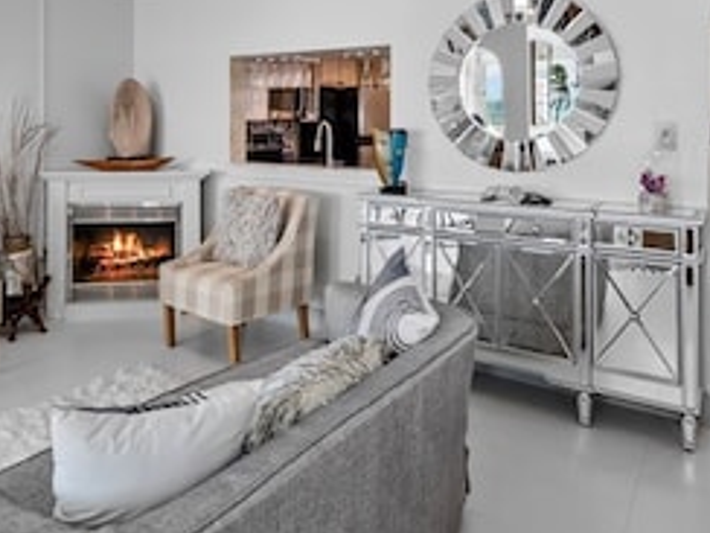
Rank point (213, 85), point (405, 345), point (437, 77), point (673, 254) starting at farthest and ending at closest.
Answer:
1. point (213, 85)
2. point (437, 77)
3. point (673, 254)
4. point (405, 345)

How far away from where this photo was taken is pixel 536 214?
132 inches

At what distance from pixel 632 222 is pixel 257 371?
180 cm

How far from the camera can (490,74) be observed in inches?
147

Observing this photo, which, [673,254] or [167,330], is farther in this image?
[167,330]

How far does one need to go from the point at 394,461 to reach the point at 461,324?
568mm

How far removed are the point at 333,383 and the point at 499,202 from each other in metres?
2.03

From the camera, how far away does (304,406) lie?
1670 millimetres

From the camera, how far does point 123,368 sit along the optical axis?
3.80m

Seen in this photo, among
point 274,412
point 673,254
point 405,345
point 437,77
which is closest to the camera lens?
point 274,412

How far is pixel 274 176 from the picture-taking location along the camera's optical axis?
4582 millimetres

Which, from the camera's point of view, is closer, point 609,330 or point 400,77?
point 609,330

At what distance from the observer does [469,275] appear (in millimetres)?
3591

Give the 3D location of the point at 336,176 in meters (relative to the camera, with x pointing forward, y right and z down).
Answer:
(4.39, -0.14, -0.60)

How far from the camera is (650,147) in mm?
3430

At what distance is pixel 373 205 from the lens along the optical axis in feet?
12.4

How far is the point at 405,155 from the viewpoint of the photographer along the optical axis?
406cm

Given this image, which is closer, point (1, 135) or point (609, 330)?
point (609, 330)

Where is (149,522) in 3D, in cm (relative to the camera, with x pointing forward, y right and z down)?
(122, -35, 41)

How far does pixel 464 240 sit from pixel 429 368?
5.42ft

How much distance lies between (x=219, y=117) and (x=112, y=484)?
368 cm

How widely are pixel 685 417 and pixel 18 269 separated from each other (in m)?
3.54

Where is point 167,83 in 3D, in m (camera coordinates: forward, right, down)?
(4.89, -1.39, -1.37)
